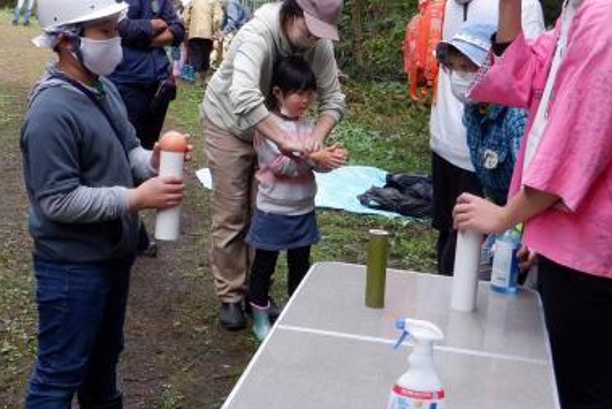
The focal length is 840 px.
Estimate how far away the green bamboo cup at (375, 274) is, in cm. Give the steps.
Endpoints: (379, 228), (375, 309)
True size ≈ 24.6 cm
Size in pixels = √((379 − 375)² + (309 − 228)²) = 81 px
Depth = focal length × true size / size in pixels = 840 × 24.6 / 81 = 255.1 cm
